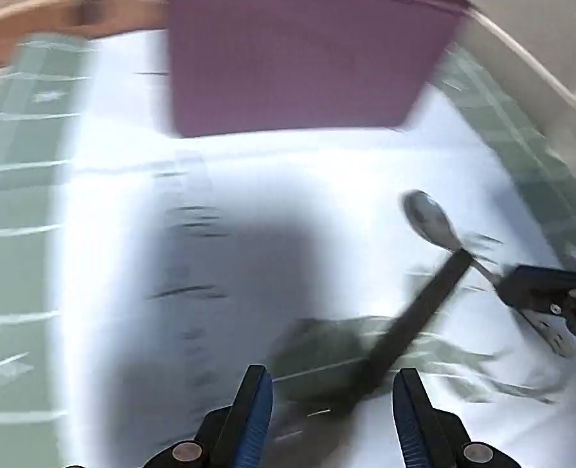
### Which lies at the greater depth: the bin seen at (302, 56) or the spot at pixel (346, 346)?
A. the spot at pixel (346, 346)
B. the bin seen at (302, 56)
B. the bin seen at (302, 56)

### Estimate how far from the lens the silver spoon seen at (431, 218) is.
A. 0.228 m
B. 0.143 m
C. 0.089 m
A. 0.228 m

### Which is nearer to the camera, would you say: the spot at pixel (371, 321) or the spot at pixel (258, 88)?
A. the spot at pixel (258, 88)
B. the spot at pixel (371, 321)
B. the spot at pixel (371, 321)

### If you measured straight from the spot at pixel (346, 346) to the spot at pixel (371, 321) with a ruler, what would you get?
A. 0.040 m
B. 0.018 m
B. 0.018 m

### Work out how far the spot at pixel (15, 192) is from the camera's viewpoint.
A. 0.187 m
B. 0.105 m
A. 0.187 m

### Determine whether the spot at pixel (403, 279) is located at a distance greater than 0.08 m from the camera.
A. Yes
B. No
A. Yes

